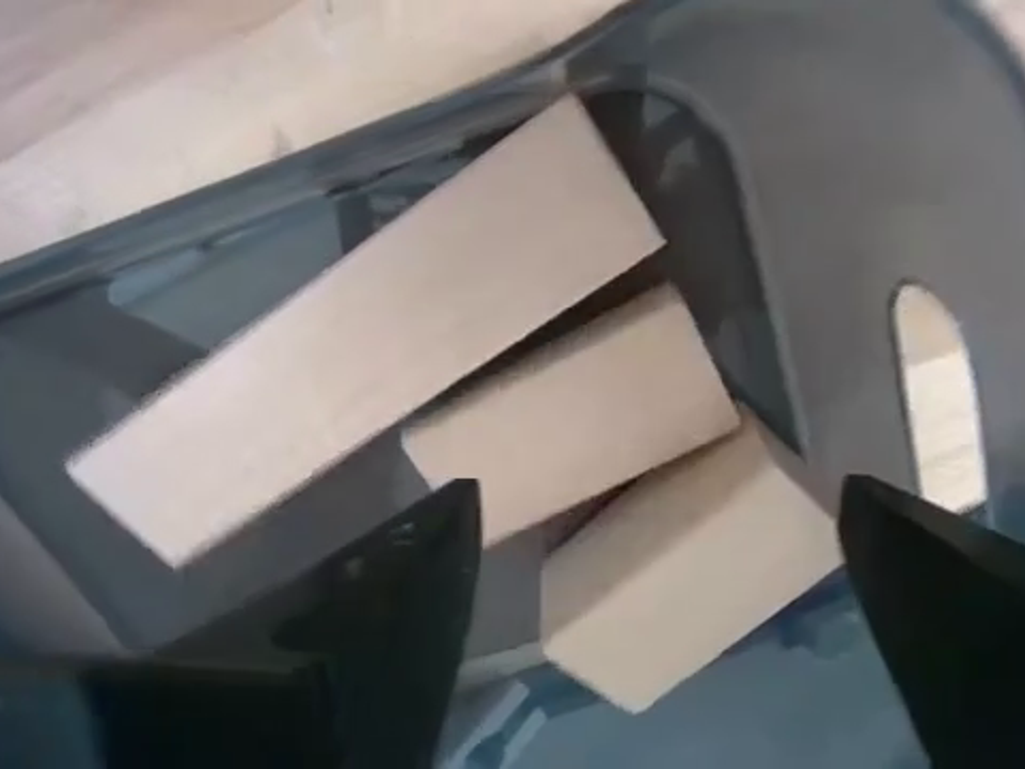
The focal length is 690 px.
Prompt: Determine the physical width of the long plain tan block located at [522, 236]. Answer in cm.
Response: 3.0 cm

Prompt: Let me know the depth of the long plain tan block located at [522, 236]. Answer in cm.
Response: 12.5 cm

